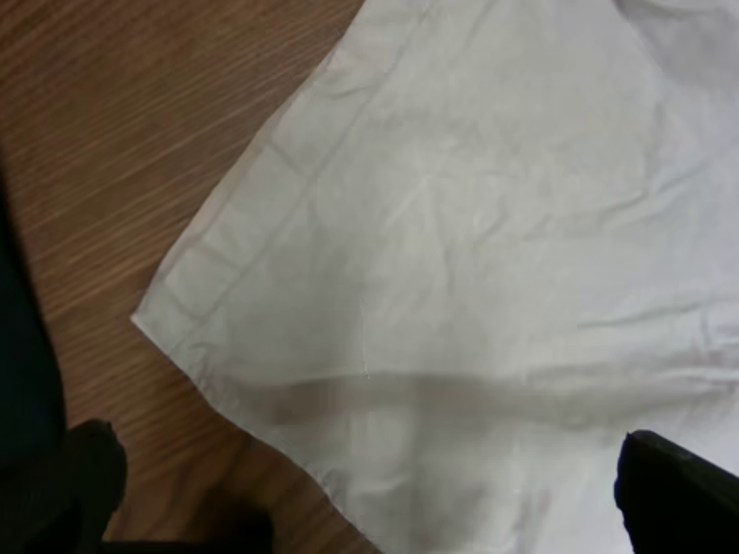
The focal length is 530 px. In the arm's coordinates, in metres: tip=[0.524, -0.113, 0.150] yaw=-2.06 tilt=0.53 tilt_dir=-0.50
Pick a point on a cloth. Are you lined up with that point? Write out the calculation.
Cloth: at (529, 253)
Spot straight below the gripper: (365, 358)
Offset right in the picture ~ 0.077 m
Offset up in the picture ~ 0.050 m
Picture right, in the arm's axes = (cos(yaw), sin(yaw)) = (cos(-2.06), sin(-2.06)) = (-0.470, -0.883)
Picture up, in the arm's axes = (-sin(yaw), cos(yaw)) = (0.883, -0.470)
Move = offset right * picture right + offset up * picture up = 0.077 * (-0.470, -0.883) + 0.050 * (0.883, -0.470) = (0.008, -0.091) m
New position = tip + move = (0.524, -0.113) + (0.008, -0.091) = (0.532, -0.204) m
Distance to move = sqrt(0.008**2 + (-0.091)**2) = 0.091 m
Lined up (within 0.02 m)? 0.091 >= 0.02, so no
